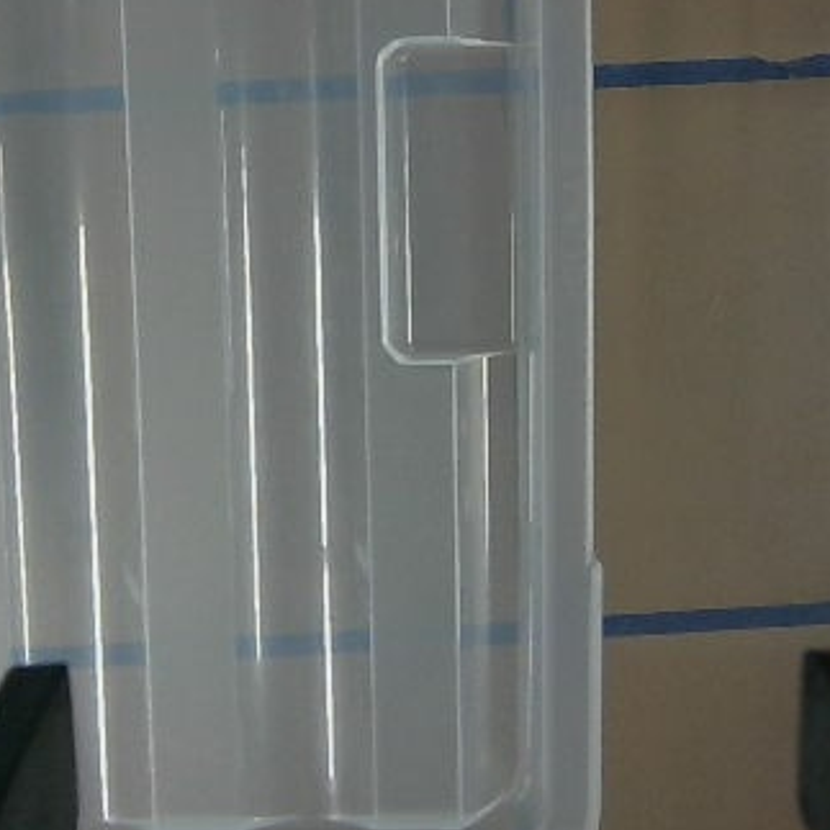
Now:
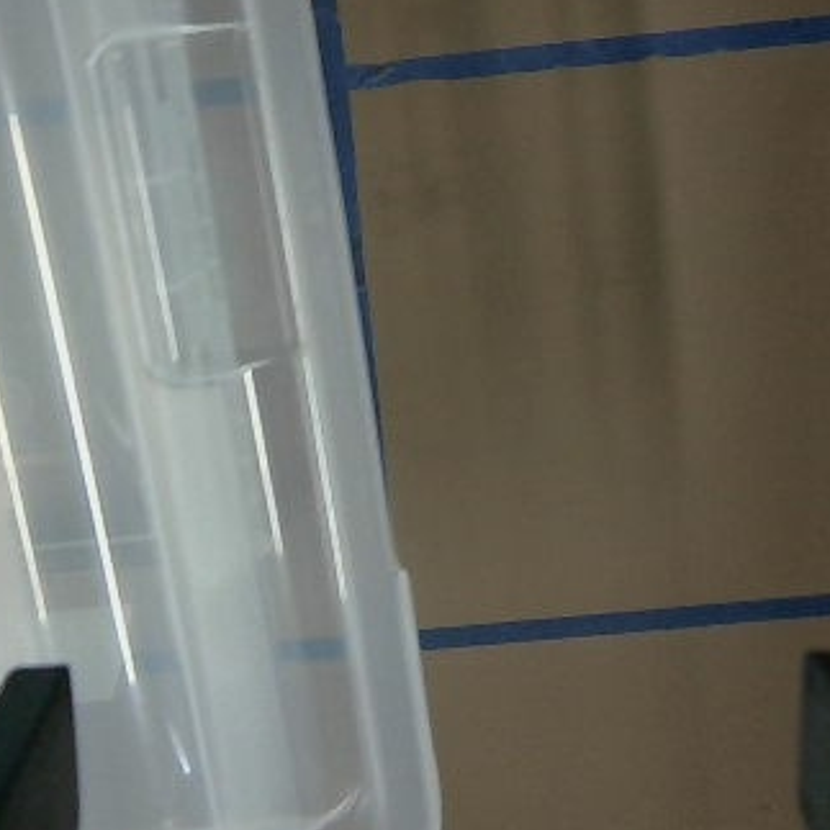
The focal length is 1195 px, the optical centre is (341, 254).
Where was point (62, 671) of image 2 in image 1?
on the gripper
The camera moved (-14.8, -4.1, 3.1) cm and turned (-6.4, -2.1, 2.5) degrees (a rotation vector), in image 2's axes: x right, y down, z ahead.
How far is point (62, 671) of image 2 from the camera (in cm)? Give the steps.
In image 1: it moves with the camera, so can't triangulate
Estimated depth ~ 14.1 cm
